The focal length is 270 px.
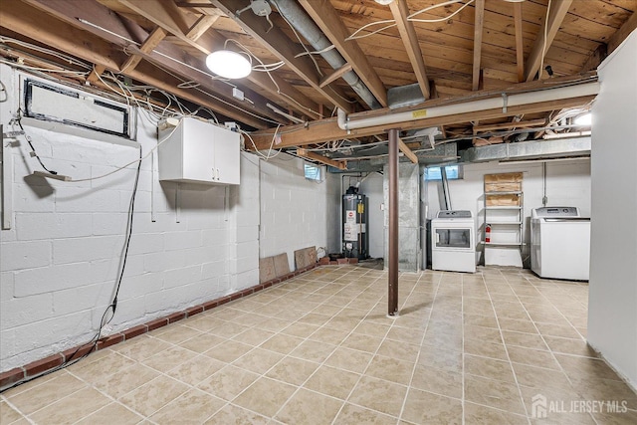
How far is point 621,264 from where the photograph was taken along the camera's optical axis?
188 cm

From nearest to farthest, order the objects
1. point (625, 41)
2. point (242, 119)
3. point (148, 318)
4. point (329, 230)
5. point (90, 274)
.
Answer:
point (625, 41), point (90, 274), point (148, 318), point (242, 119), point (329, 230)

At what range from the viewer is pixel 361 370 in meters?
2.02

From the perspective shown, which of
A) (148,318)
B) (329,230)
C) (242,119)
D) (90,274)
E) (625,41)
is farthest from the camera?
(329,230)

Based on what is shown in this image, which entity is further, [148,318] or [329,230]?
[329,230]

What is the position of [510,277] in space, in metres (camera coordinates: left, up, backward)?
(-3.40, -1.15, -4.73)

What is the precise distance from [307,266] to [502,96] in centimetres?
412

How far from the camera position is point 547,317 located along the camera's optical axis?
118 inches

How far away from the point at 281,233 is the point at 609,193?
4.03 metres

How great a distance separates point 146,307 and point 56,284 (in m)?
0.81

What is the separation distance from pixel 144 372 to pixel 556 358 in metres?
3.24

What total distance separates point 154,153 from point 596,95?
4.12 metres

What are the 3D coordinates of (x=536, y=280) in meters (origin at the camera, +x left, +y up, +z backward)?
(-3.72, -1.15, -4.54)

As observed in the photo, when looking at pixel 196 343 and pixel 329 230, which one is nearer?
pixel 196 343

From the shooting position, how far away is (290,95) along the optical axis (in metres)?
2.85

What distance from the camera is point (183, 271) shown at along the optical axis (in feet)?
10.2

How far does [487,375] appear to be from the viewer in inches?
77.0

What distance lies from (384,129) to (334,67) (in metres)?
1.19

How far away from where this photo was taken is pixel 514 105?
8.05 ft

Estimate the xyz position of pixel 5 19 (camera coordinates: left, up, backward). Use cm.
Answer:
(183, 113, -156)

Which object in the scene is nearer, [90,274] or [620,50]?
[620,50]

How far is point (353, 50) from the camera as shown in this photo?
2.03 m

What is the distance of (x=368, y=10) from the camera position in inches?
68.3
